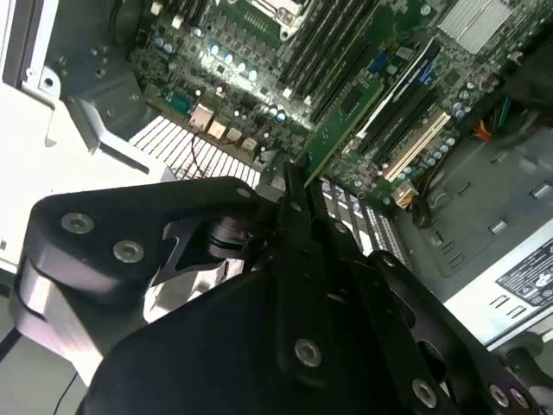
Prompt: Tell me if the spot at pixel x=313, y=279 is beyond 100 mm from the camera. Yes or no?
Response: No

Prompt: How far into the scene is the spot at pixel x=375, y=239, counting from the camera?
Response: Approximately 333 mm

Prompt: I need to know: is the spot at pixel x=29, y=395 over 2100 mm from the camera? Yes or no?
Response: No

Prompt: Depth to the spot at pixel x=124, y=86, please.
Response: Approximately 274 mm

